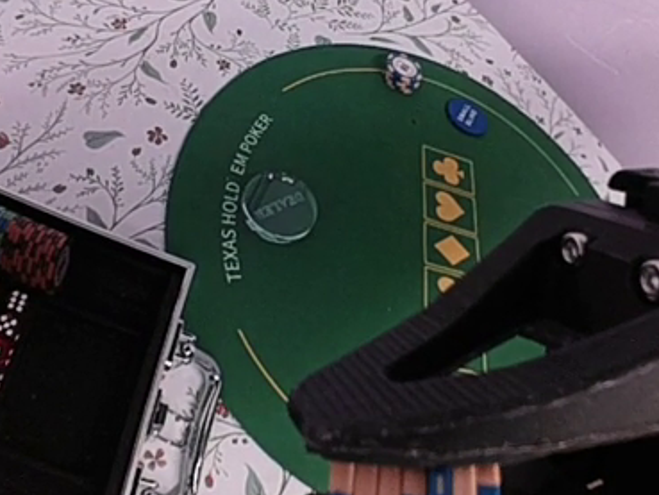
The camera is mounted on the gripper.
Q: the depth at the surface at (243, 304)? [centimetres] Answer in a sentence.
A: The surface at (243, 304) lies at roughly 42.6 centimetres from the camera.
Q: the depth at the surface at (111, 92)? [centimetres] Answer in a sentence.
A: The surface at (111, 92) lies at roughly 47.2 centimetres from the camera.
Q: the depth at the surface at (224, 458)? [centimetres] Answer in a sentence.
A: The surface at (224, 458) lies at roughly 37.0 centimetres from the camera.
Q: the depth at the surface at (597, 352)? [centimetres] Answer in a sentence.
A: The surface at (597, 352) lies at roughly 7.9 centimetres from the camera.
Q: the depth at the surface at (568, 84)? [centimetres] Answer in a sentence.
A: The surface at (568, 84) lies at roughly 77.0 centimetres from the camera.
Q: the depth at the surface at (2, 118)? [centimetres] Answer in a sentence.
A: The surface at (2, 118) lies at roughly 42.2 centimetres from the camera.
